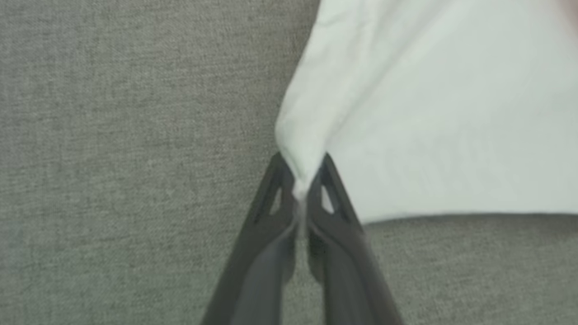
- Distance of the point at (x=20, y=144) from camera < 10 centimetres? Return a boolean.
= False
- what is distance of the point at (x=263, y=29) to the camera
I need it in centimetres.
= 15.3
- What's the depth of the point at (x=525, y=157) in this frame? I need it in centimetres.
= 15.4
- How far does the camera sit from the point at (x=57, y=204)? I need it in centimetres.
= 13.0
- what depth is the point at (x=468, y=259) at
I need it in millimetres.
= 144
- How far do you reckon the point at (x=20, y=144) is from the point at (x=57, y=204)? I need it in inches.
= 1.0
